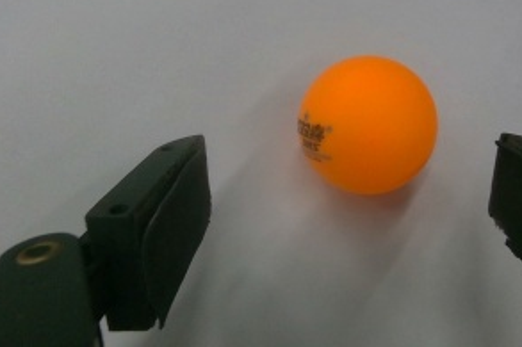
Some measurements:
Q1. How wide is the orange ball at (367, 111) from the gripper's point of view? I need it in cm. Number only.
A1. 3.7

Q2. Give me the range from the camera to the orange ball at (367, 111). I need it in cm. Number only.
A2. 9.6

